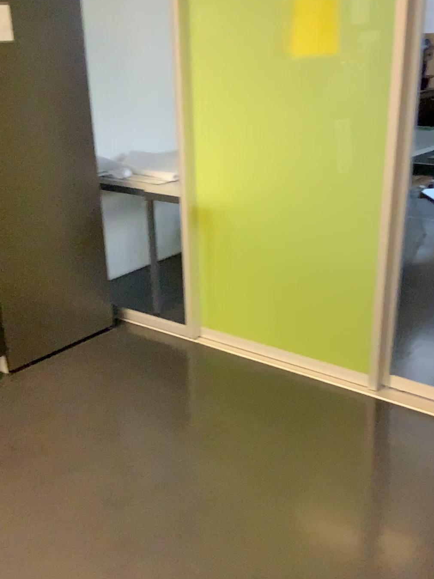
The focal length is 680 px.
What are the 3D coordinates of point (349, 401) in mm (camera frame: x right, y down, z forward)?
(567, 482, 2903)

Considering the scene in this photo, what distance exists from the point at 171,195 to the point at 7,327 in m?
1.06

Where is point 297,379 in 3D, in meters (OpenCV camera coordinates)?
(0.37, 0.41, 3.09)

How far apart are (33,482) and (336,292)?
4.79ft

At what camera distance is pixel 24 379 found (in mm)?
3180

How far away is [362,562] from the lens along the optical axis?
78.4 inches

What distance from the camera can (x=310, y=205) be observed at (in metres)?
2.92

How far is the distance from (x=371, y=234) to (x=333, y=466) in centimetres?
93

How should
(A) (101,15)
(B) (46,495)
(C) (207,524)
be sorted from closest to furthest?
(C) (207,524) → (B) (46,495) → (A) (101,15)

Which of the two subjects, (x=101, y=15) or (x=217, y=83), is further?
(x=101, y=15)

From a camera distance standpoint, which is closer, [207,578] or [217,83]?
[207,578]

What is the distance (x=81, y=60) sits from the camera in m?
3.24

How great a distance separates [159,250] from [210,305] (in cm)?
56

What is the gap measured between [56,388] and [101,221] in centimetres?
102

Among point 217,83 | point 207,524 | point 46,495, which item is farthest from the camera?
point 217,83

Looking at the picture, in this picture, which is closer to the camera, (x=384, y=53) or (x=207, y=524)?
(x=207, y=524)

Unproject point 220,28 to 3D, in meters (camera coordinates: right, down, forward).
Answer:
(0.02, -1.11, 2.94)

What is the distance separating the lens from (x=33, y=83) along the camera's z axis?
306cm

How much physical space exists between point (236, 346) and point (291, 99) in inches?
48.0

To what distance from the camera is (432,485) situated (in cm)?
233

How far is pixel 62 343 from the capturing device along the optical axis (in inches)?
137

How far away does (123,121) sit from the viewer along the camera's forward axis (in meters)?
4.45

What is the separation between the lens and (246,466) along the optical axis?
8.14ft
